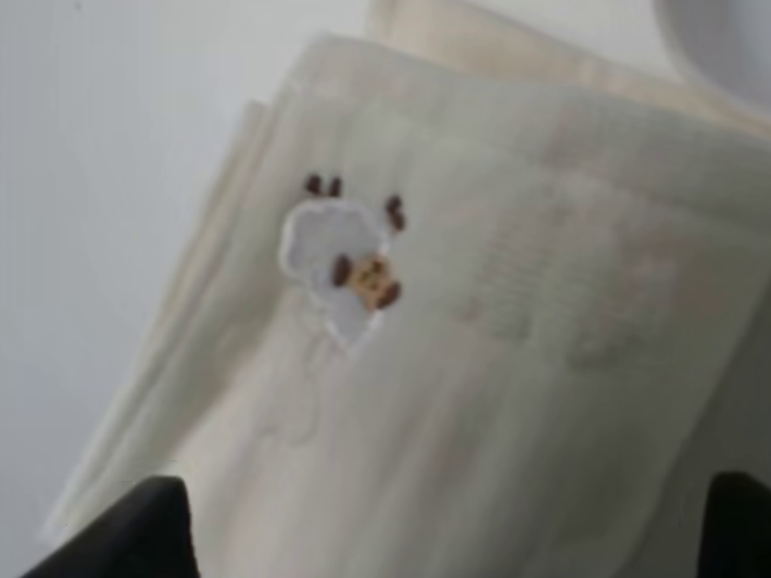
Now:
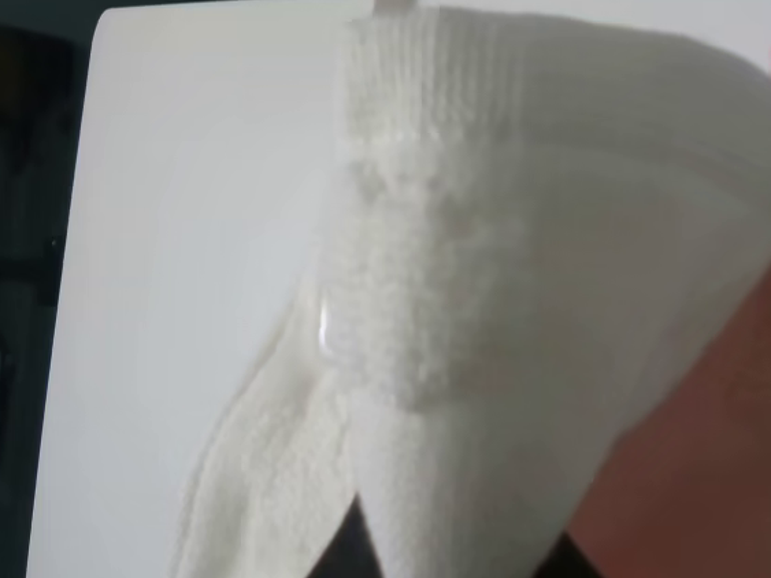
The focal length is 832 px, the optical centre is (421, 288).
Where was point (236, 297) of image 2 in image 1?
out of view
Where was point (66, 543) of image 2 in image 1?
out of view
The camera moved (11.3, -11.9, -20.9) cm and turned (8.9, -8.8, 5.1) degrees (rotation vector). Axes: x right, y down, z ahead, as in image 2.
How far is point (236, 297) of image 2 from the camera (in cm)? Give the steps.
Match in image 1: out of view, so can't triangulate
Depth ~ 40.6 cm
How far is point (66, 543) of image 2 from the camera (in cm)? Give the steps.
Match in image 1: out of view, so can't triangulate
Depth ~ 59.8 cm
